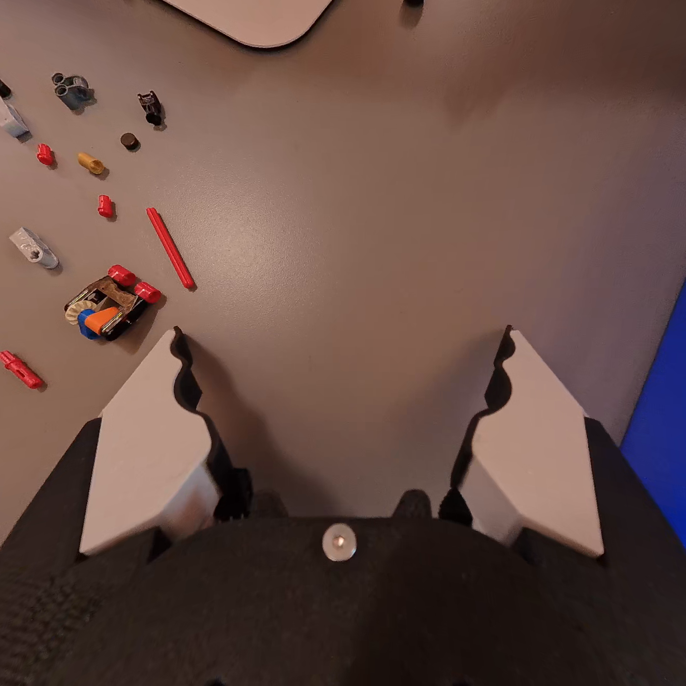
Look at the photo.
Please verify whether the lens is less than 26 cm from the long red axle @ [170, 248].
Yes
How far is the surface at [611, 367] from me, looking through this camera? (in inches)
The camera sees the surface at [611, 367] at a depth of 5.4 in.
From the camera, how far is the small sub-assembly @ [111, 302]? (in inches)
Seen from the camera, the small sub-assembly @ [111, 302] lies at a depth of 5.7 in.
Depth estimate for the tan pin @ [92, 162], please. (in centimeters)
Seen from the camera, the tan pin @ [92, 162] lies at a depth of 14.9 cm.
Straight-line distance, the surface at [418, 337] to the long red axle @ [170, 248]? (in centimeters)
The direct distance between the surface at [418, 337] and the long red axle @ [170, 248] works out to 13.1 cm.
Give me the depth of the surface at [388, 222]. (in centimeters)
The surface at [388, 222] has a depth from the camera of 15.1 cm.
